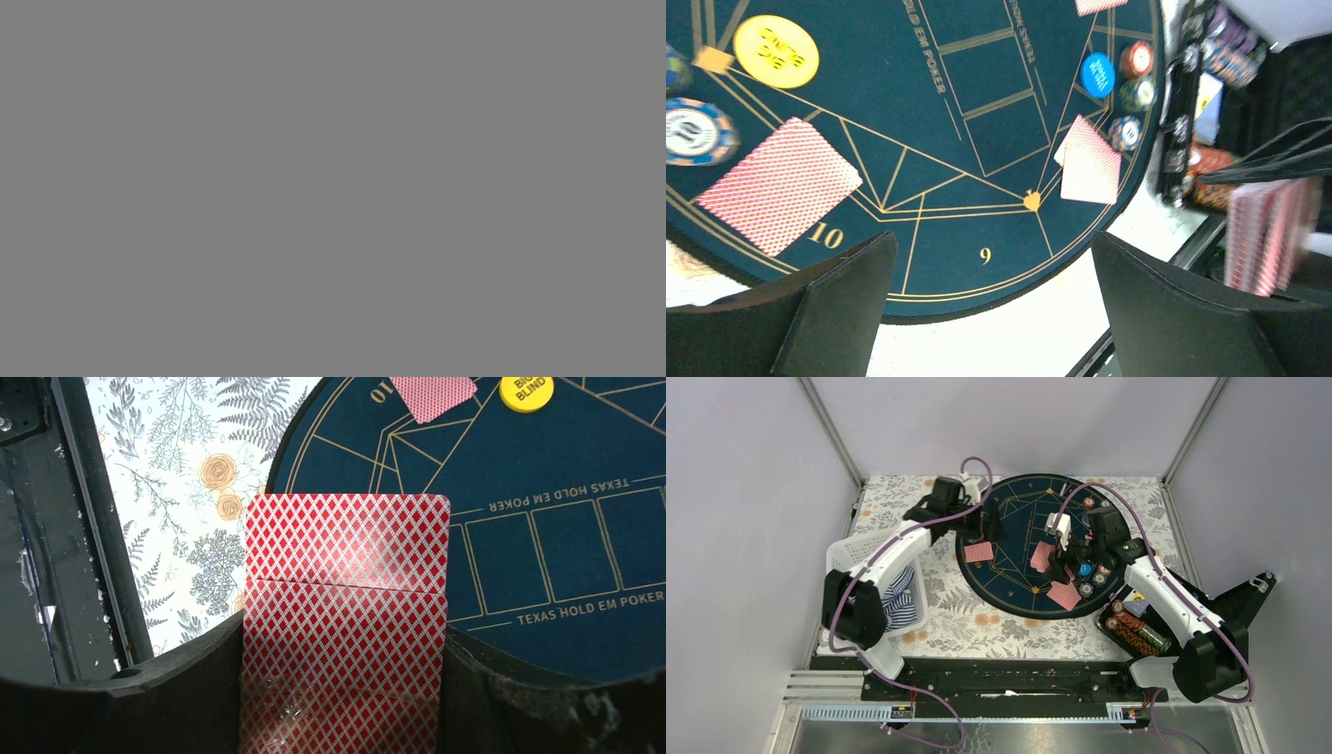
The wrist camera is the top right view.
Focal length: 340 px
1. Distance from the end of the fingers to the chip @ (690, 133), please. Report lengths in cm.
20
